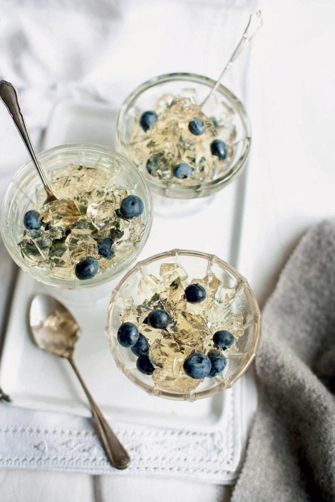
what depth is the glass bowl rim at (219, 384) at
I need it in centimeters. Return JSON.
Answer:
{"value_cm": 46.1}
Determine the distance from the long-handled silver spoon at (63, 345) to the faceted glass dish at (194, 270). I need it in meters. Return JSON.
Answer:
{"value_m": 0.104}
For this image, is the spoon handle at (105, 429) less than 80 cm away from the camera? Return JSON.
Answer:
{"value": true}
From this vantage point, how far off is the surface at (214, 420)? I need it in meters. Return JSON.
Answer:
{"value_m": 0.504}
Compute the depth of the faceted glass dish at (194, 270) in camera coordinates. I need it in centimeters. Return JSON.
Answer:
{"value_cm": 50.2}
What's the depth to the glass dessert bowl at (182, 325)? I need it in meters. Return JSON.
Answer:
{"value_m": 0.461}
